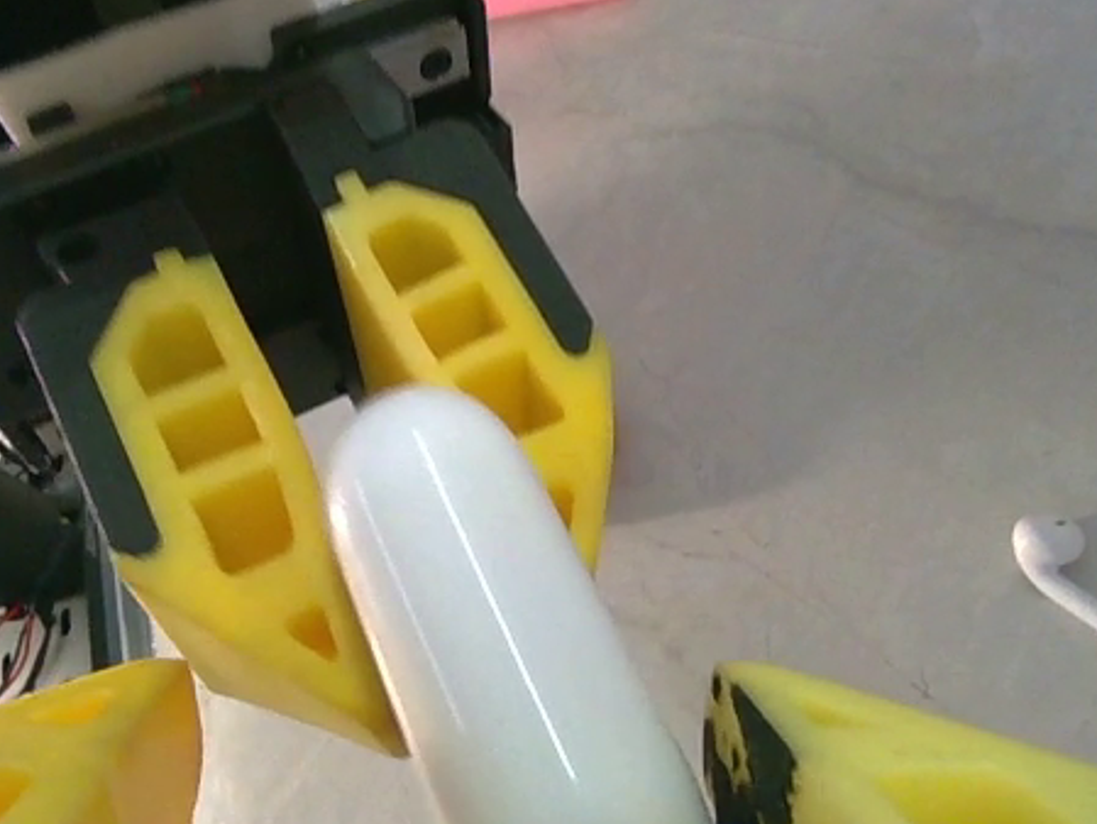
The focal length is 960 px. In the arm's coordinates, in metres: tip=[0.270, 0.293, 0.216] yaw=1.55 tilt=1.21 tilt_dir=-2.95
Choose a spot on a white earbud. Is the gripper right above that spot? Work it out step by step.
White earbud: pixel (1049, 544)
Going straight down, the gripper lands at: (453, 713)
Error right in the image ≈ 0.071 m
Error up in the image ≈ 0.086 m
Image right, in the arm's axes = (cos(yaw), sin(yaw)) = (cos(1.55), sin(1.55)) = (0.021, 1.000)
Image up, in the arm's axes = (-sin(yaw), cos(yaw)) = (-1.000, 0.021)
Move = error right × image right + error up × image up = 0.071 × (0.021, 1.000) + 0.086 × (-1.000, 0.021) = (-0.085, 0.073) m
New position = tip + move = (0.270, 0.293) + (-0.085, 0.073) = (0.185, 0.366) m
Length of the move = √((-0.085)² + 0.073²) = 0.112 m
Lined up (within 0.02 m)? 0.112 ≥ 0.02, so no
